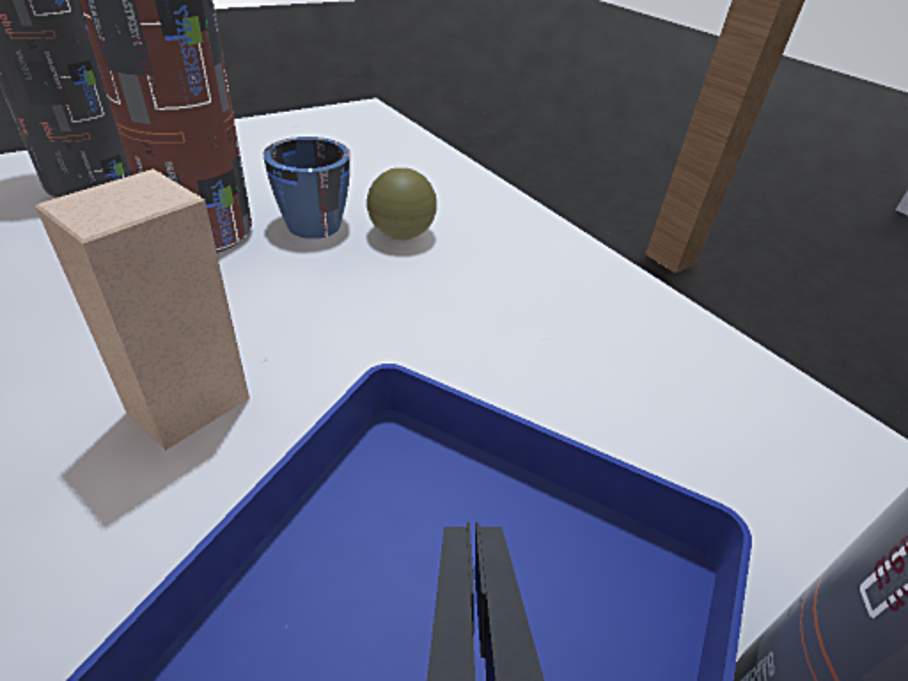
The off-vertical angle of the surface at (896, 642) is 0°.
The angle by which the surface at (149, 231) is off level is 90°.
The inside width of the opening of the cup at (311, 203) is 0.039 metres.
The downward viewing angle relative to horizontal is 41°.
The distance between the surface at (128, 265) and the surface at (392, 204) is 0.161 metres.
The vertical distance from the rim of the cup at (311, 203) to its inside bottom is 0.039 metres.
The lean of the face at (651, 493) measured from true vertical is 0°.
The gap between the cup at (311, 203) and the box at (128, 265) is 0.101 metres.
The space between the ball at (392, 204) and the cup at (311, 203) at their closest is 0.011 metres.
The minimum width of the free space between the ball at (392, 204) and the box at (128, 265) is 0.119 metres.
